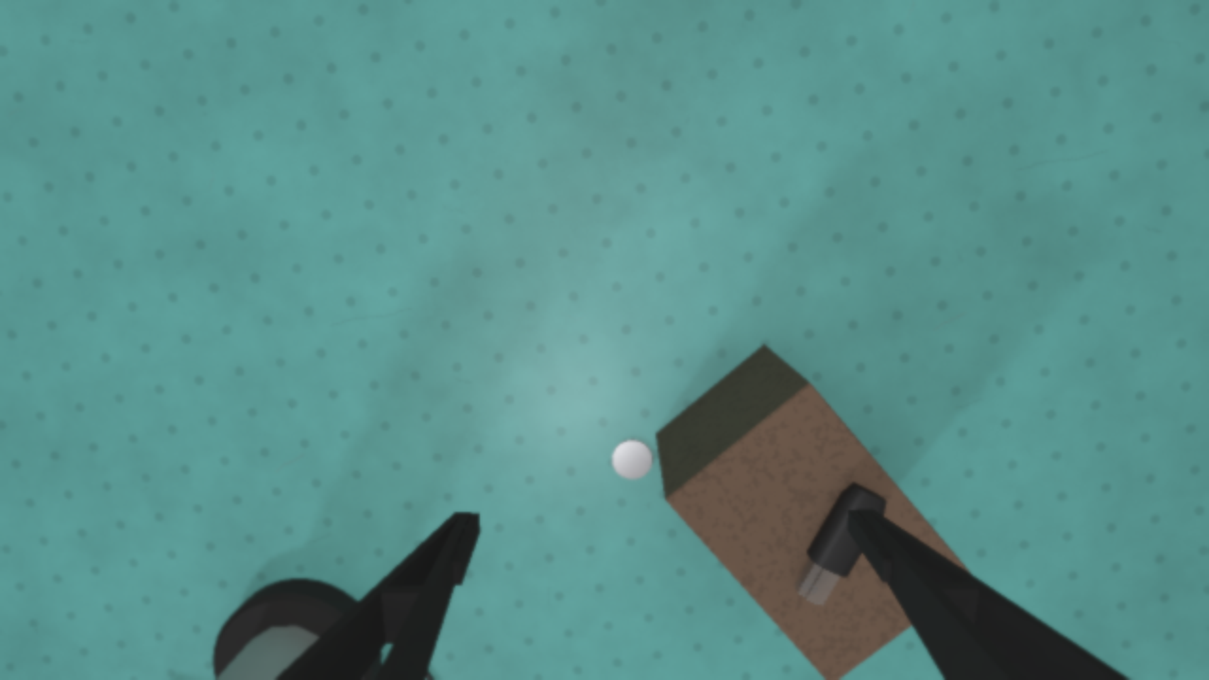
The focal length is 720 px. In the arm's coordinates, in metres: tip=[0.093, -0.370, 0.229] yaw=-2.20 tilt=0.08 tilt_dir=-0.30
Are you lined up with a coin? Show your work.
Coin: at (631, 459)
Where the gripper would land: (638, 330)
Error right in the image ≈ -0.004 m
Error up in the image ≈ -0.071 m
Image right, in the arm's axes = (cos(yaw), sin(yaw)) = (cos(-2.20), sin(-2.20)) = (-0.589, -0.808)
Image up, in the arm's axes = (-sin(yaw), cos(yaw)) = (0.808, -0.589)
Move = error right × image right + error up × image up = -0.004 × (-0.589, -0.808) + (-0.071) × (0.808, -0.589) = (-0.055, 0.045) m
New position = tip + move = (0.093, -0.370) + (-0.055, 0.045) = (0.038, -0.325) m
Distance to move = √((-0.055)² + 0.045²) = 0.071 m
Lined up (within 0.02 m)? 0.071 ≥ 0.02, so no
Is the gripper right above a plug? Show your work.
Plug: at (835, 544)
Where the gripper would land: (638, 330)
Error right in the image ≈ 0.076 m
Error up in the image ≈ -0.070 m
Image right, in the arm's axes = (cos(yaw), sin(yaw)) = (cos(-2.20), sin(-2.20)) = (-0.589, -0.808)
Image up, in the arm's axes = (-sin(yaw), cos(yaw)) = (0.808, -0.589)
Move = error right × image right + error up × image up = 0.076 × (-0.589, -0.808) + (-0.070) × (0.808, -0.589) = (-0.101, -0.020) m
New position = tip + move = (0.093, -0.370) + (-0.101, -0.020) = (-0.008, -0.390) m
Distance to move = √((-0.101)² + (-0.020)²) = 0.103 m
Lined up (within 0.02 m)? 0.103 ≥ 0.02, so no
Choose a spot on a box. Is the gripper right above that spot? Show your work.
Box: at (777, 497)
Where the gripper would land: (638, 330)
Error right in the image ≈ 0.055 m
Error up in the image ≈ -0.055 m
Image right, in the arm's axes = (cos(yaw), sin(yaw)) = (cos(-2.20), sin(-2.20)) = (-0.589, -0.808)
Image up, in the arm's axes = (-sin(yaw), cos(yaw)) = (0.808, -0.589)
Move = error right × image right + error up × image up = 0.055 × (-0.589, -0.808) + (-0.055) × (0.808, -0.589) = (-0.077, -0.012) m
New position = tip + move = (0.093, -0.370) + (-0.077, -0.012) = (0.016, -0.382) m
Distance to move = √((-0.077)² + (-0.012)²) = 0.078 m
Lined up (within 0.02 m)? 0.078 ≥ 0.02, so no
